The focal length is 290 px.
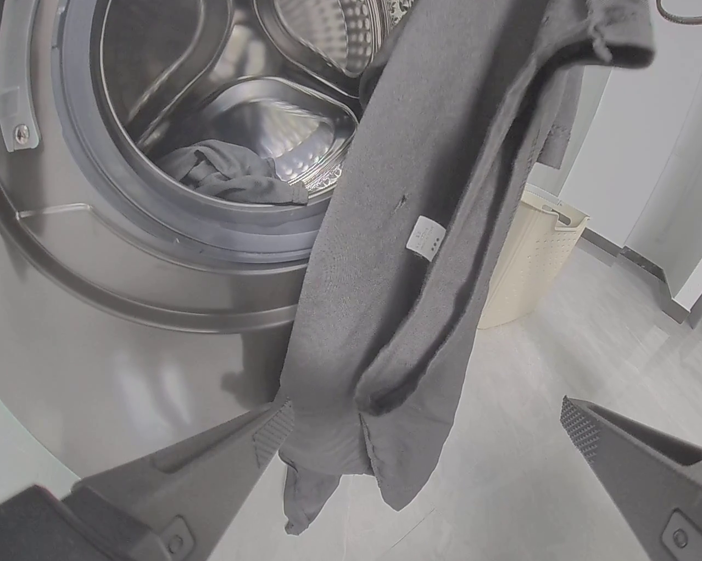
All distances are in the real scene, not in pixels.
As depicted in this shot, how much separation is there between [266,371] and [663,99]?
8.936 ft

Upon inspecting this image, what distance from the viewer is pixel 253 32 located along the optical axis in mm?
320

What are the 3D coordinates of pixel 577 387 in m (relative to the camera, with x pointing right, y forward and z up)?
(0.555, 0.556, -0.290)

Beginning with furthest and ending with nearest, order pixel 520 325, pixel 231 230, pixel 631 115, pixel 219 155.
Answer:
pixel 631 115 > pixel 520 325 > pixel 219 155 > pixel 231 230

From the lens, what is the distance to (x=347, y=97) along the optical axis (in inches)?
18.69

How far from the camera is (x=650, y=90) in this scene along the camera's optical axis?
3.405ft

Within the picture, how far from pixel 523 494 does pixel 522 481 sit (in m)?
0.03

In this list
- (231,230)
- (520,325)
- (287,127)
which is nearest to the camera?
(231,230)

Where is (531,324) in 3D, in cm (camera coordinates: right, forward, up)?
(53.8, 74.9, -14.5)

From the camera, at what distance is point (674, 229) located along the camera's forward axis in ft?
4.09

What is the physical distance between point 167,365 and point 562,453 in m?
0.65

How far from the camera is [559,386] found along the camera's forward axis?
0.56 m

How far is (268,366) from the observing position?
1.010ft

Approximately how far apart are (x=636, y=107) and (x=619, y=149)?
1.185 ft

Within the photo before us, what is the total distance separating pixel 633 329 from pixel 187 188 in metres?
1.45

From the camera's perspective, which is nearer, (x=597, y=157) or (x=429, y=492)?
(x=429, y=492)

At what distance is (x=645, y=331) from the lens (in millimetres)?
810

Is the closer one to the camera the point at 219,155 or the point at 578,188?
the point at 219,155

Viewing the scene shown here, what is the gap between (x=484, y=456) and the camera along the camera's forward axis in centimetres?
41.5

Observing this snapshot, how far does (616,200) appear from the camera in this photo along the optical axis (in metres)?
1.52

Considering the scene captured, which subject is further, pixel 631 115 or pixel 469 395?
pixel 631 115

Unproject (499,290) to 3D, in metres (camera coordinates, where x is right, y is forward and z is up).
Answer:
(0.344, 0.610, -0.028)

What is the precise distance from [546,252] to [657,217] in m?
2.04
